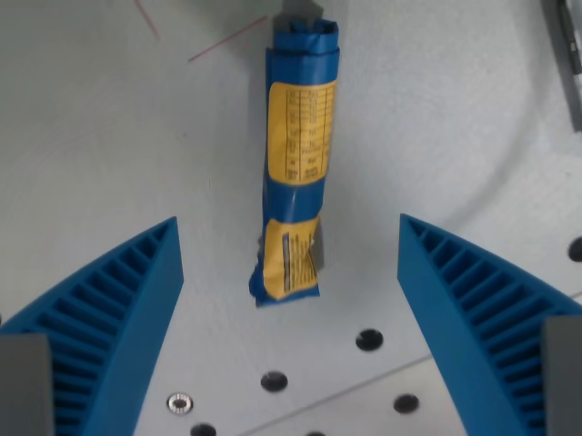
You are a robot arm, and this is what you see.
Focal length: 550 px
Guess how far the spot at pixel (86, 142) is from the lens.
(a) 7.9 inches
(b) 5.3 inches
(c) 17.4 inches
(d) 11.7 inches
(d) 11.7 inches
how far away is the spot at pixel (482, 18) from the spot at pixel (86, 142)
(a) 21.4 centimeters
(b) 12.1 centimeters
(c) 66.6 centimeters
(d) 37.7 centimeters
(a) 21.4 centimeters
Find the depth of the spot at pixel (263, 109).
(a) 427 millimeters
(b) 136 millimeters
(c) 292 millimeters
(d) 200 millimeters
(c) 292 millimeters
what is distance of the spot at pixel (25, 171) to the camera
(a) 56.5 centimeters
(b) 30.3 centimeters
(b) 30.3 centimeters
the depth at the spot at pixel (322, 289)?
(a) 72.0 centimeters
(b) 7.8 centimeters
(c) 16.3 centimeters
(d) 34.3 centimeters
(d) 34.3 centimeters
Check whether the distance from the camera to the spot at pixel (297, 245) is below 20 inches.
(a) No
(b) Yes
(b) Yes
